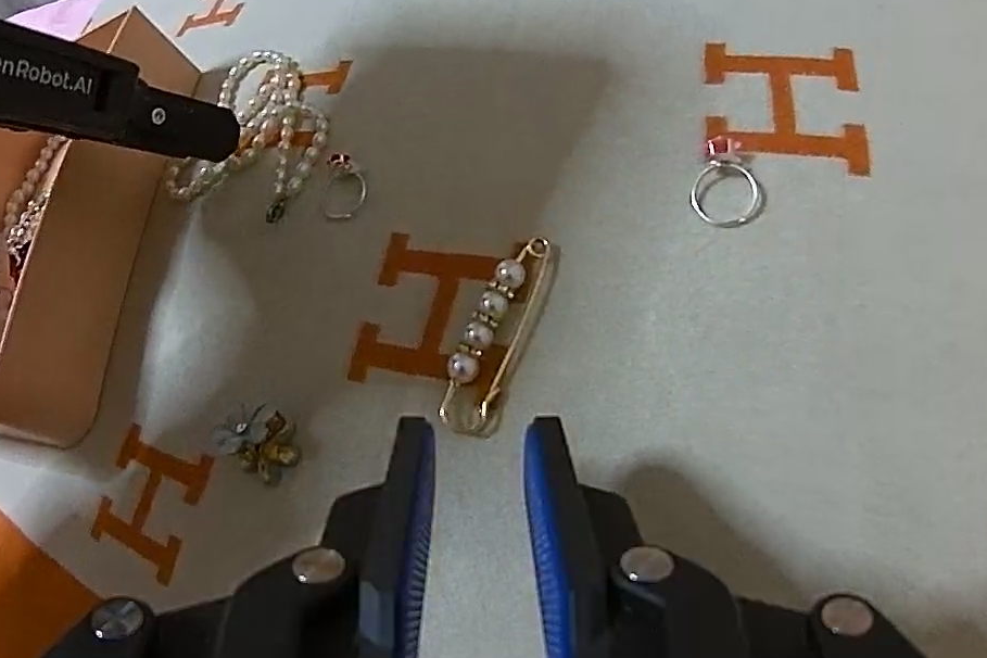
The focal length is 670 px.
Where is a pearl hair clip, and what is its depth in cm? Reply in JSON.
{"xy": [471, 415], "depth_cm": 16.0}
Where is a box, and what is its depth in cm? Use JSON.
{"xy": [42, 395], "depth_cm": 19.1}
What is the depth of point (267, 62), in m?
0.26
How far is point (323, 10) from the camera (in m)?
0.27
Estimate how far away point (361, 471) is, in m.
0.16
